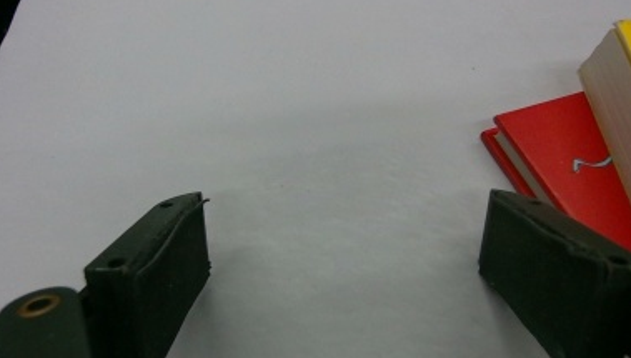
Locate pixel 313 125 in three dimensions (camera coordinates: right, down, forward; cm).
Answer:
(-0.1, -1.9, 13.1)

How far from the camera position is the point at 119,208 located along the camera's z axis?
11.9 centimetres

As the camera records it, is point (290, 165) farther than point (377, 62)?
No

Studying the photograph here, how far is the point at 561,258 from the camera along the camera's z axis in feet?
0.21

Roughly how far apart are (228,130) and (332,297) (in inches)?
2.79

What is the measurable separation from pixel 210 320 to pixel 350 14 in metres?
0.14

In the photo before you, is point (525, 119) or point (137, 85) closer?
point (525, 119)

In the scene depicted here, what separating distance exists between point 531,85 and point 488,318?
0.09 meters

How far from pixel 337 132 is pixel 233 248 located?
5.4cm

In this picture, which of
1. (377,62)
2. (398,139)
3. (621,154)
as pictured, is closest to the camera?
(621,154)

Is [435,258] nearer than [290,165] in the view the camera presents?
Yes

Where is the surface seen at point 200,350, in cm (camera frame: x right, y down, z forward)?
(-3.0, 4.5, 9.5)

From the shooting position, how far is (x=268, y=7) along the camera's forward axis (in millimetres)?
170

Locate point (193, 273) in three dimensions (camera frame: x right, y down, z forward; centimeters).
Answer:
(-2.8, 2.2, 8.2)

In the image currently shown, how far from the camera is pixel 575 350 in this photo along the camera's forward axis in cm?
6.1

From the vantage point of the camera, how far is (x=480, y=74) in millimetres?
139

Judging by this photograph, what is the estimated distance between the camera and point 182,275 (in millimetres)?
76

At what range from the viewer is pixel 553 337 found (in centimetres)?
6.6

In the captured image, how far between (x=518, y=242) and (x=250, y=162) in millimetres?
84

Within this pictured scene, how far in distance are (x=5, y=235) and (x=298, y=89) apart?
0.11m

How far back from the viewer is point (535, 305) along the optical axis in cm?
7.1

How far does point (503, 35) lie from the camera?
0.491 feet

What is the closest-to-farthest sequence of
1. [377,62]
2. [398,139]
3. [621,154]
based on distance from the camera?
[621,154] → [398,139] → [377,62]
